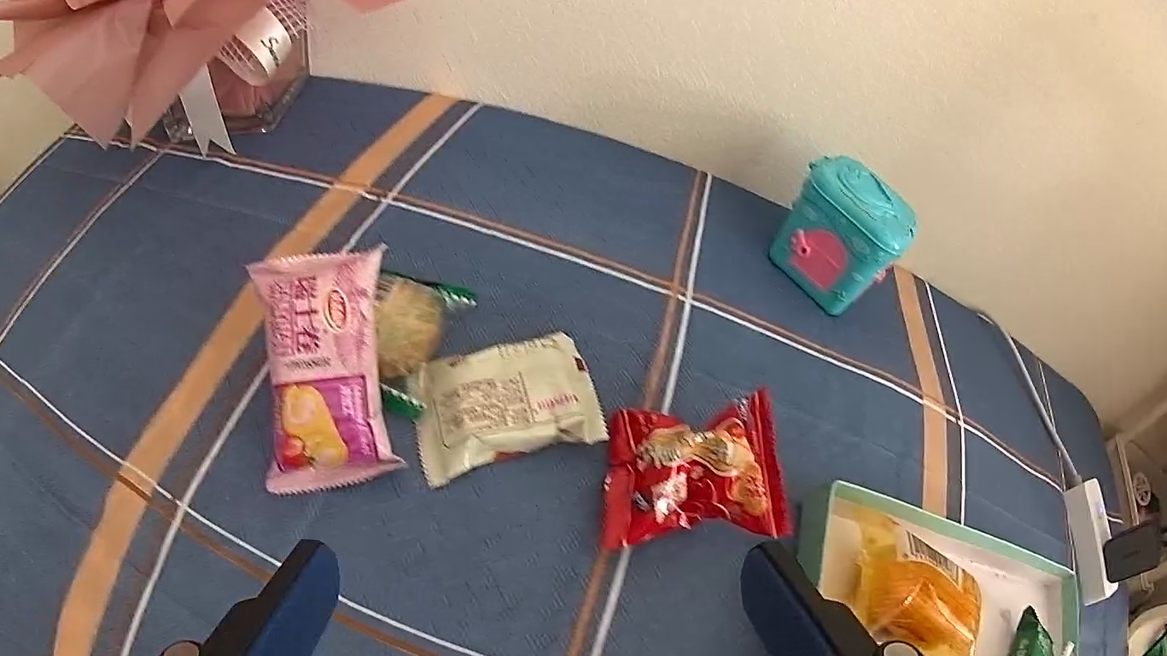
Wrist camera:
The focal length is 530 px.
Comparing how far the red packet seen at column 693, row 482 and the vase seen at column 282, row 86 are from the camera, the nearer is the red packet.
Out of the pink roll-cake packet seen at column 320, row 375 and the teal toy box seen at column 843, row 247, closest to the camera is the pink roll-cake packet.
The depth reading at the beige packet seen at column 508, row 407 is 23.5 centimetres.
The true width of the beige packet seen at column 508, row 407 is 5.3 centimetres.
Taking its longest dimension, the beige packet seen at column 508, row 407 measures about 8.6 centimetres.
